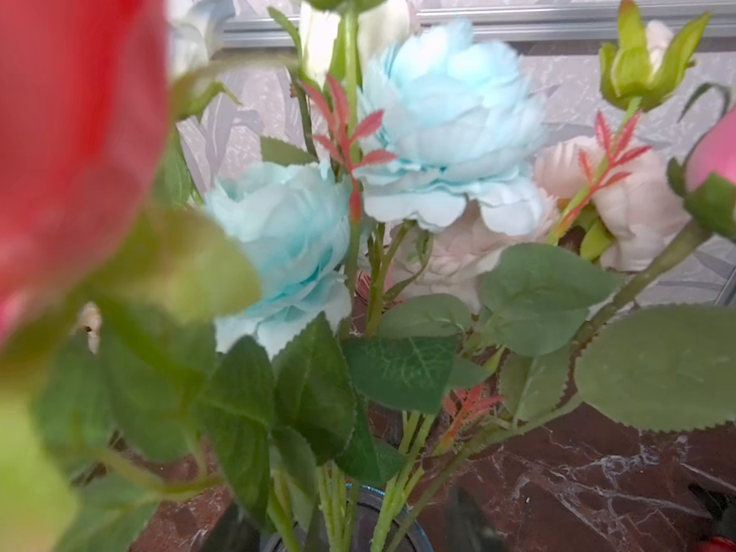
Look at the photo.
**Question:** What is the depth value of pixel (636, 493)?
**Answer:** Approximately 46.5 cm.

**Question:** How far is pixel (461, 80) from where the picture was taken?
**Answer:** Around 10.4 cm.

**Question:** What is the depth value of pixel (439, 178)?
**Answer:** 11.0 cm, roughly.

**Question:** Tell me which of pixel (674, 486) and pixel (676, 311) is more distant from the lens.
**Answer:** Farther: pixel (674, 486)

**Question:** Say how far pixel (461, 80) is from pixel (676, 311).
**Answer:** Looks like 10.2 cm.

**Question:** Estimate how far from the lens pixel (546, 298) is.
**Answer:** Approximately 15.7 cm.

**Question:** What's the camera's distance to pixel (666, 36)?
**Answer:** The depth is 16.3 cm.

